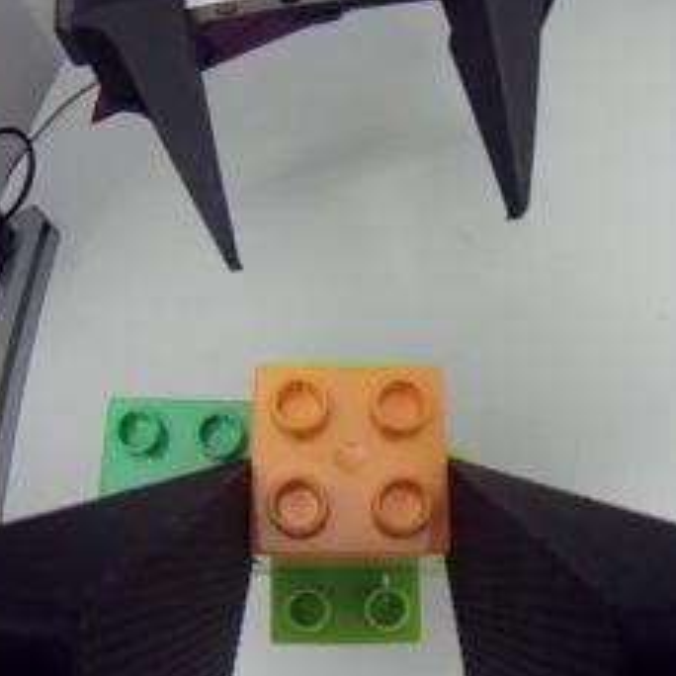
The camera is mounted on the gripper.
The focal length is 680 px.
Were the photo printed and hung upside down on a wall, which of the orange brick at 348,422 or the green brick at 342,600 would be seen nearer the floor?
Answer: the orange brick
Rotate this image 180 degrees: would the green brick at 342,600 then appear higher than the orange brick at 348,422?
Answer: yes
